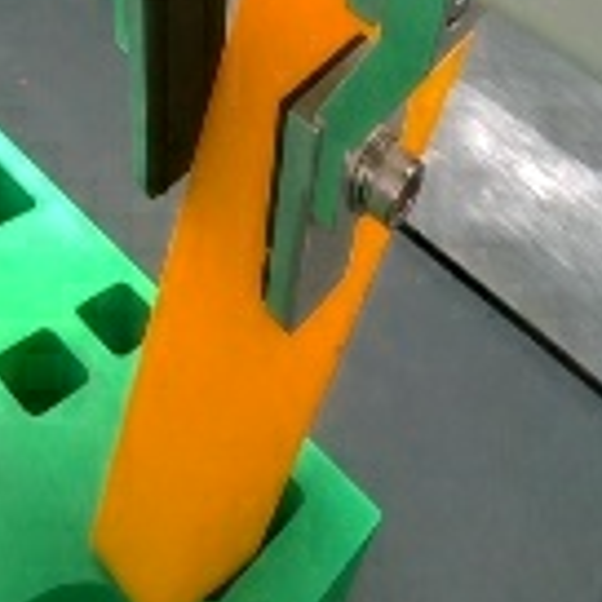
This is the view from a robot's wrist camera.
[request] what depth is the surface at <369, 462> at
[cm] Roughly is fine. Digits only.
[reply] 33
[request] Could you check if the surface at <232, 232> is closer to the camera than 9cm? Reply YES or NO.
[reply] NO
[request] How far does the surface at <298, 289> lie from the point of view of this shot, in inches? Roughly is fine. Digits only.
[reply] 5
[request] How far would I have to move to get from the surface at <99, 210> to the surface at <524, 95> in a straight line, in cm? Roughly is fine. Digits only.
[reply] 27
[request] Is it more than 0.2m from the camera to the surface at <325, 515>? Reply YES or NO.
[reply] YES
